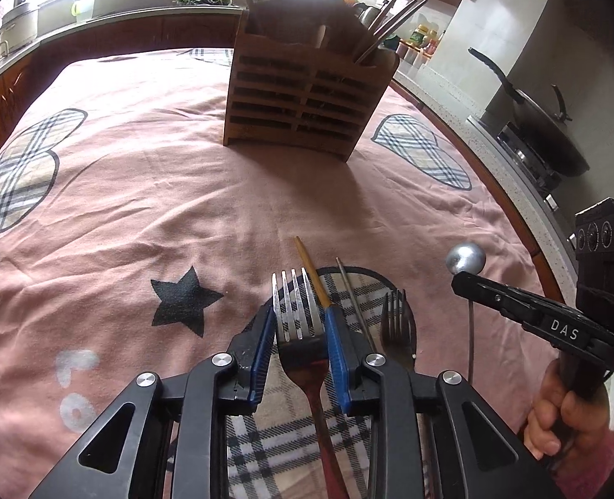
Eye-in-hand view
I'd like to know the distance between the surface at x=351, y=342 and the fork at pixel x=296, y=307. (in mm) Leave out the unit.
=> 77
How far does the surface at x=435, y=231 sit from the surface at x=123, y=384? (in mm) Leave out the unit.
=> 302
For the surface at x=337, y=454 and the surface at x=339, y=60, whose distance to the camera is larger?
=> surface at x=339, y=60
Give me the depth of the fork at pixel x=296, y=307. (in mm) Leave out the unit.
=> 163
the surface at x=435, y=231 or the surface at x=104, y=396 nearer to camera
=> surface at x=104, y=396
Say the depth of the surface at x=362, y=33. (in mm) Leave out the unit.
=> 197
